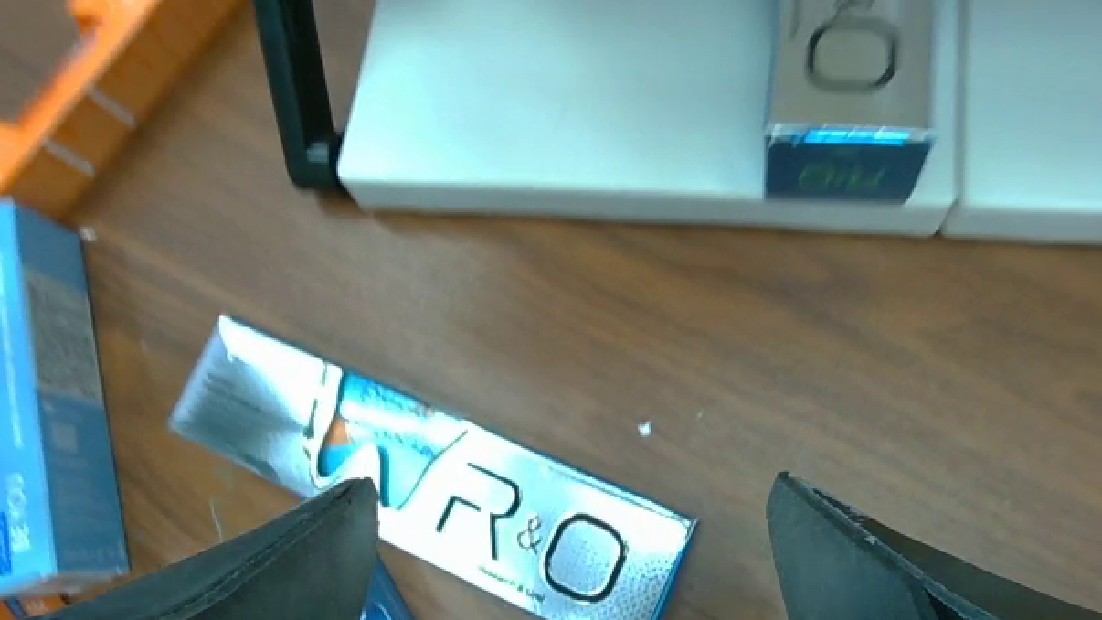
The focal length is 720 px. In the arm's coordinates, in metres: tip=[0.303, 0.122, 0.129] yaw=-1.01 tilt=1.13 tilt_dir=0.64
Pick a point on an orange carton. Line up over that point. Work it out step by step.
Orange carton: pixel (147, 11)
Going straight down, the gripper lands at: (615, 525)
Gap right in the image ≈ -0.203 m
Gap up in the image ≈ 0.223 m
Image right, in the arm's axes = (cos(yaw), sin(yaw)) = (cos(-1.01), sin(-1.01)) = (0.532, -0.847)
Image up, in the arm's axes = (-sin(yaw), cos(yaw)) = (0.847, 0.532)
Move = gap right × image right + gap up × image up = -0.203 × (0.532, -0.847) + 0.223 × (0.847, 0.532) = (0.081, 0.291) m
Target = tip + move = (0.303, 0.122) + (0.081, 0.291) = (0.384, 0.413) m
Length of the move = √(0.081² + 0.291²) = 0.302 m
Lined up already (within 0.02 m)? 0.302 ≥ 0.02, so no
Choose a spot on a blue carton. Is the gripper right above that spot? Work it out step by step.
Blue carton: pixel (48, 500)
Going straight down, the gripper lands at: (615, 525)
Gap right in the image ≈ -0.211 m
Gap up in the image ≈ 0.011 m
Image right, in the arm's axes = (cos(yaw), sin(yaw)) = (cos(-1.01), sin(-1.01)) = (0.532, -0.847)
Image up, in the arm's axes = (-sin(yaw), cos(yaw)) = (0.847, 0.532)
Move = gap right × image right + gap up × image up = -0.211 × (0.532, -0.847) + 0.011 × (0.847, 0.532) = (-0.103, 0.185) m
Target = tip + move = (0.303, 0.122) + (-0.103, 0.185) = (0.200, 0.307) m
Length of the move = √((-0.103)² + 0.185²) = 0.212 m
Lined up (within 0.02 m)? 0.212 ≥ 0.02, so no
